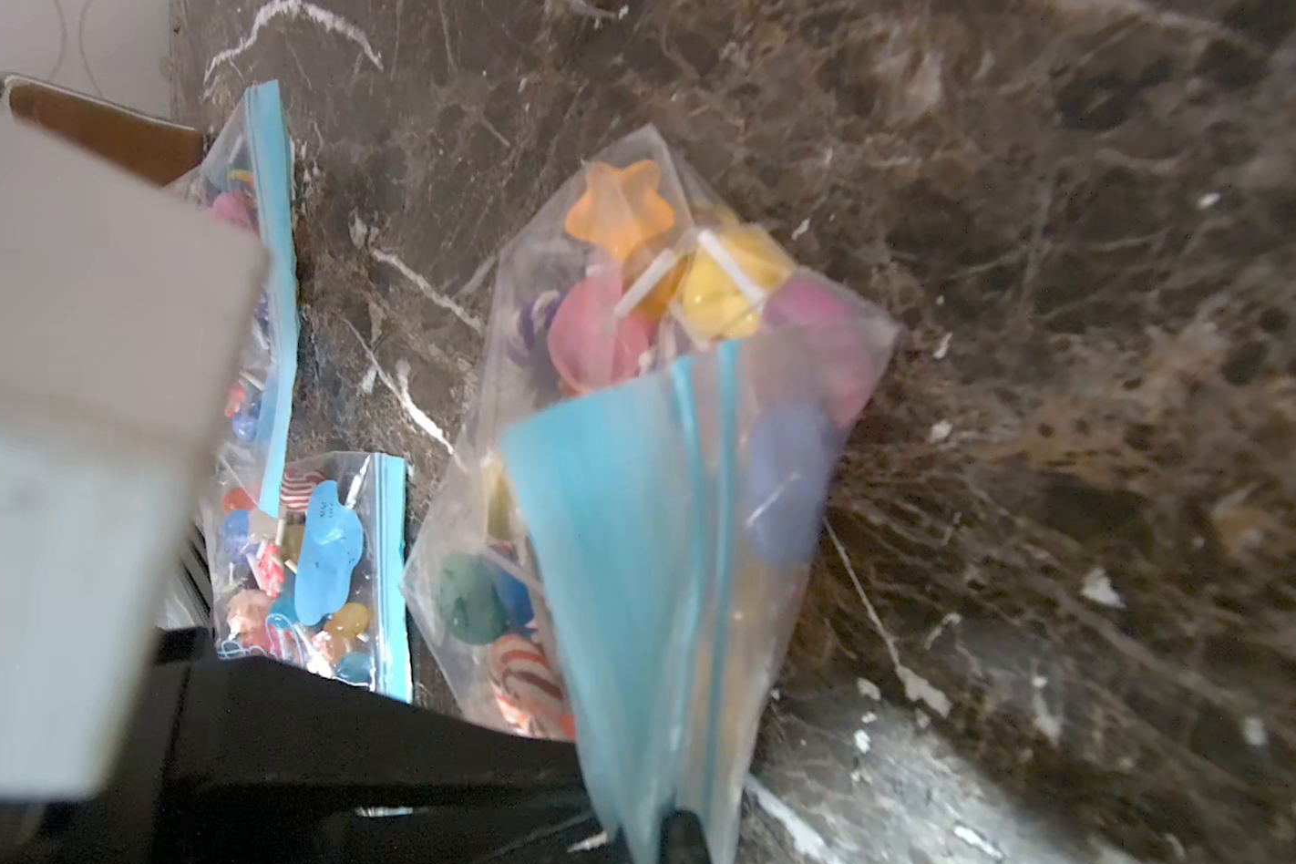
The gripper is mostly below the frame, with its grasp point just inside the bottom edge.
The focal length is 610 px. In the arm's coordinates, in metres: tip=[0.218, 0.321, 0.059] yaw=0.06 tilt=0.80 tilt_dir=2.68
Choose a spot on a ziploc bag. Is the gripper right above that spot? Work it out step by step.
Ziploc bag: at (306, 569)
Spot straight below the gripper: (812, 736)
Offset right in the image: about -0.227 m
Offset up in the image: about 0.005 m
Image right, in the arm's axes = (cos(yaw), sin(yaw)) = (cos(0.06), sin(0.06)) = (0.998, 0.060)
Image up, in the arm's axes = (-sin(yaw), cos(yaw)) = (-0.060, 0.998)
Move = offset right * image right + offset up * image up = -0.227 * (0.998, 0.060) + 0.005 * (-0.060, 0.998) = (-0.227, -0.009) m
New position = tip + move = (0.218, 0.321) + (-0.227, -0.009) = (-0.009, 0.312) m
Distance to move = sqrt((-0.227)^2 + (-0.009)^2) = 0.227 m
Lined up (within 0.02 m)? 0.227 >= 0.02, so no
